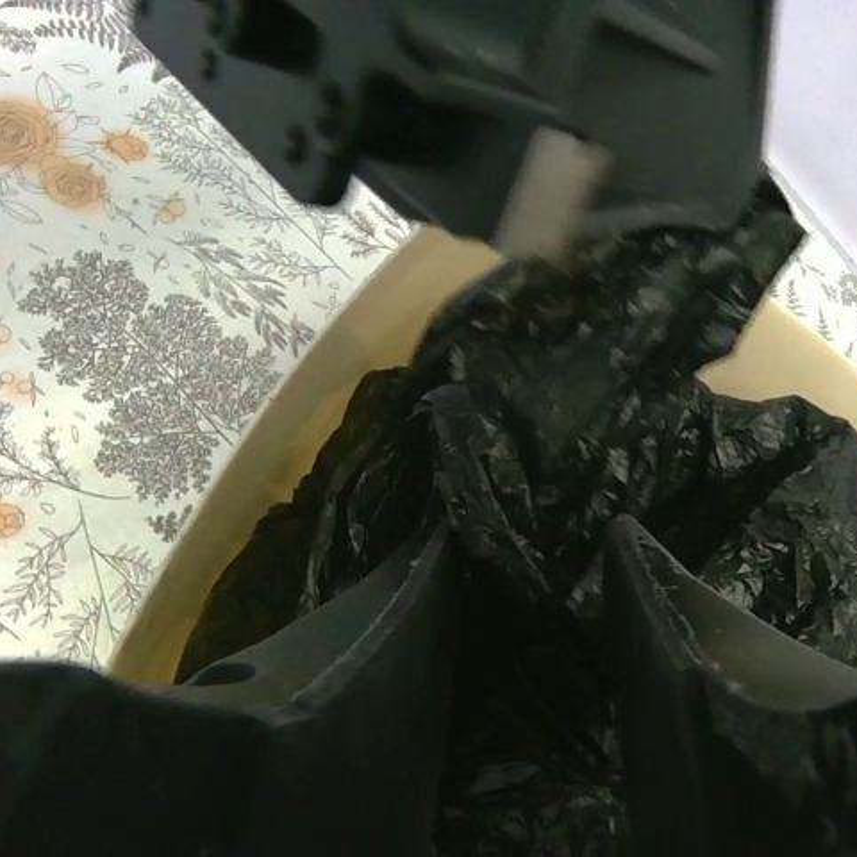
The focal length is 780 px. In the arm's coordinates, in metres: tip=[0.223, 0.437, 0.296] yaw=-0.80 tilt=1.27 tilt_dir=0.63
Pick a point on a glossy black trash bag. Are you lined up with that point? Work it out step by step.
Glossy black trash bag: at (815, 518)
Spot straight below the gripper: (530, 532)
Offset right in the picture ≈ 0.077 m
Offset up in the picture ≈ 0.012 m
Picture right, in the arm's axes = (cos(yaw), sin(yaw)) = (cos(-0.80), sin(-0.80)) = (0.697, -0.717)
Picture up, in the arm's axes = (-sin(yaw), cos(yaw)) = (0.717, 0.697)
Move = offset right × picture right + offset up × picture up = 0.077 × (0.697, -0.717) + 0.012 × (0.717, 0.697) = (0.062, -0.047) m
Goal = tip + move = (0.223, 0.437) + (0.062, -0.047) = (0.285, 0.390) m
Length of the move = √(0.062² + (-0.047)²) = 0.078 m
Lined up (within 0.02 m)? 0.078 ≥ 0.02, so no
